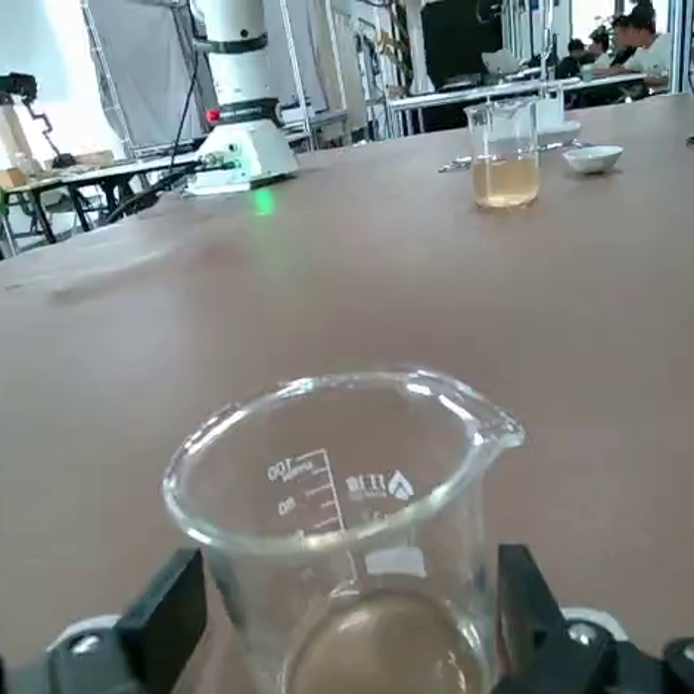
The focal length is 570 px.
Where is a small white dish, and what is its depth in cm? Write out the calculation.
Pixel: (598, 158)
Edge pixels: (566, 159), (618, 159)
Apparent span = 618 - 566 = 52 px
Physical span: about 5.9 cm
Depth = focal length * physical span / apparent span = 570 * 5.9 / 52 = 64.7 cm
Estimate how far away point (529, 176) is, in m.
0.59
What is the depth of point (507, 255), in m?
0.44
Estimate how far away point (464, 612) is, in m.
0.15
